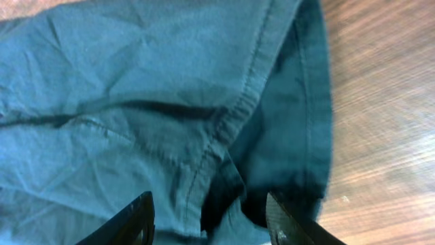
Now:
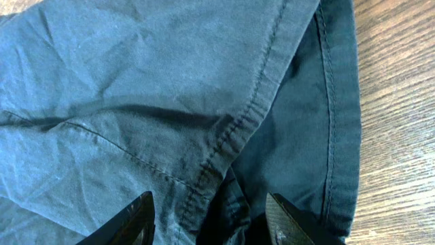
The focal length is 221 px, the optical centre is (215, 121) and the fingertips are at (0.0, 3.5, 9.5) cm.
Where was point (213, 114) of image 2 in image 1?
[210, 106]
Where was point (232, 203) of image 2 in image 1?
[229, 181]
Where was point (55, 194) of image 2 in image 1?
[71, 183]
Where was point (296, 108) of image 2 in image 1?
[279, 98]
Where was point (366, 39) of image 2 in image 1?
[336, 38]
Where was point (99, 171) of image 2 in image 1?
[111, 160]
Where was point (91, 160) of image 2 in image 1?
[103, 152]
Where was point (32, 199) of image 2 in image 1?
[50, 189]
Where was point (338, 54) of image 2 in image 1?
[313, 53]
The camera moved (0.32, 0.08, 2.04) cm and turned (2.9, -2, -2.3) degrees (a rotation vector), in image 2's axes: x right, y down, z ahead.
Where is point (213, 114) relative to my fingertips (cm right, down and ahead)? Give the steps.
In image 1: (210, 106)
Lens distortion: small
Without the rotation = (210, 106) rotated by (-2.9, 2, 2.3) degrees = (218, 117)
Parallax in x = 218 - 213 = 5 px, too small to triangulate
Estimated depth ~ 11.8 cm
Right of the camera = (x - centre x) * depth / focal length = (213 - 215) * 11.8 / 221 = -0.1 cm
Down from the camera = (y - centre y) * depth / focal length = (114 - 121) * 11.8 / 221 = -0.4 cm
From the fingertips = (right, down, depth) - fingertips = (-0.1, -0.4, 11.8) - (0.0, 3.5, 9.5) = (-0.1, -3.9, 2.3) cm
Between the fingers? no
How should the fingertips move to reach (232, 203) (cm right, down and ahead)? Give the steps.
In image 1: (229, 181)
Lens distortion: small
Without the rotation = (229, 181) rotated by (-2.9, 2, 2.3) degrees = (234, 194)
Parallax in y = 194 - 203 = -9 px, too small to triangulate
Estimated depth ~ 11.2 cm
Right of the camera = (x - centre x) * depth / focal length = (232 - 215) * 11.2 / 221 = 0.9 cm
Down from the camera = (y - centre y) * depth / focal length = (203 - 121) * 11.2 / 221 = 4.2 cm
From the fingertips = (right, down, depth) - fingertips = (0.9, 4.2, 11.2) - (0.0, 3.5, 9.5) = (0.9, 0.7, 1.7) cm
Between the fingers? maybe
